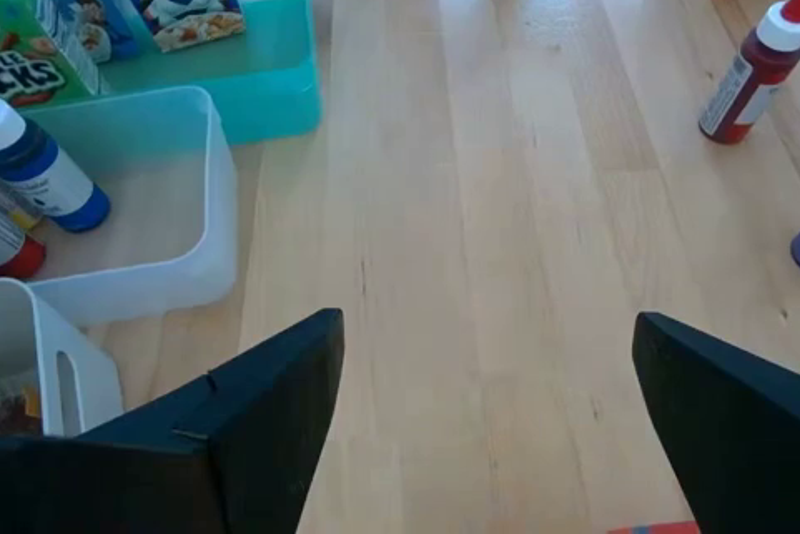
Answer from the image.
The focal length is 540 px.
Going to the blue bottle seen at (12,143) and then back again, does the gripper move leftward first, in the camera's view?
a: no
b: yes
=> b
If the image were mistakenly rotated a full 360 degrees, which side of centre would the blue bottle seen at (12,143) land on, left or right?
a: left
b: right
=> a
